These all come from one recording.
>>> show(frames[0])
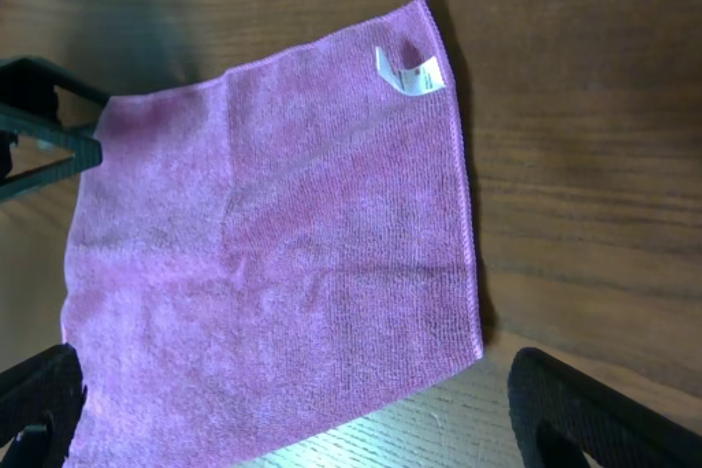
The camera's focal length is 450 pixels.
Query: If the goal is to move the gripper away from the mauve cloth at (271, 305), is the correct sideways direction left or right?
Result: Right.
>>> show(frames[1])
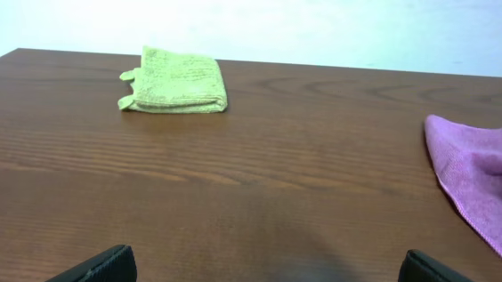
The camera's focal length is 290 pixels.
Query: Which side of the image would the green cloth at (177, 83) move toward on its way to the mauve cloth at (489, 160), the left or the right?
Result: Right.
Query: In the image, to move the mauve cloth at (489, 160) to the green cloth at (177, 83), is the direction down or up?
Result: Up.
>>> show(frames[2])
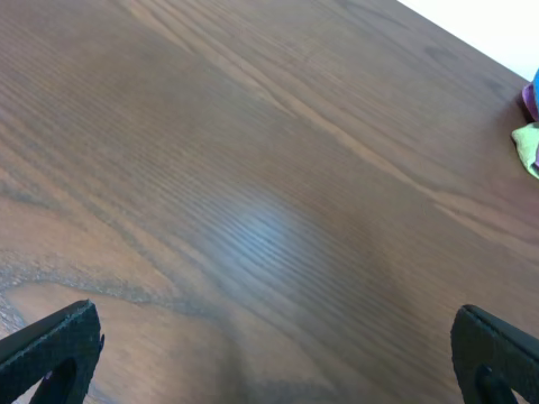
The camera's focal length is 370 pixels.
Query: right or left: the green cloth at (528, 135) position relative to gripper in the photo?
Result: Right.
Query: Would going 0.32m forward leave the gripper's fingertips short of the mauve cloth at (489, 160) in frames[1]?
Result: No.
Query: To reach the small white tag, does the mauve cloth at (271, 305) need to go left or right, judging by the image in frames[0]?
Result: Right.
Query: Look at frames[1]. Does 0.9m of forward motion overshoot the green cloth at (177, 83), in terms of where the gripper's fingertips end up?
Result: Yes.
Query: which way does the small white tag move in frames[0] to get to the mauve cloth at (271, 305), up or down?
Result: Down.
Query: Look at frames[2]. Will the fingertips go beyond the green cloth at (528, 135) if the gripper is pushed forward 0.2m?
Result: No.
